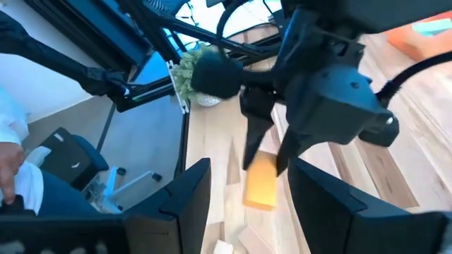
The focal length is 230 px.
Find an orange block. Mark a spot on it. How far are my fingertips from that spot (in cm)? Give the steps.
Where the fingertips would meet: pixel (252, 167), depth ≈ 10.9 cm
Orange block: pixel (259, 198), depth ≈ 21.2 cm
Forward = object depth − fingertip depth = 21.2 − 10.9 = 10.3 cm
Right of the fingertips ≈ 1.7 cm
Down from the fingertips ≈ 4.7 cm
Distance = √(forward² + right² + down²) = √(10.3² + 1.7² + 4.7²) = 11.4 cm
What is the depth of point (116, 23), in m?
2.659
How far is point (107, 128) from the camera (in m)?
2.348
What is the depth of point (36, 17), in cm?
232.0
